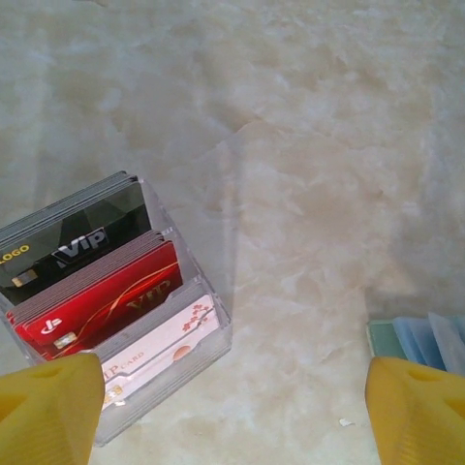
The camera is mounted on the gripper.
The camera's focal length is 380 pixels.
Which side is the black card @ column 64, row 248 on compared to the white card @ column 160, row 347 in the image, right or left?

Left

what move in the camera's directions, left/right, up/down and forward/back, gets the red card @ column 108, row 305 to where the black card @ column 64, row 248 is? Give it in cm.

2.1 centimetres to the left, 3.2 centimetres up, 0.7 centimetres back

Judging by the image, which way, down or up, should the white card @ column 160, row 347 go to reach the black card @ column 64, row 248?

Up

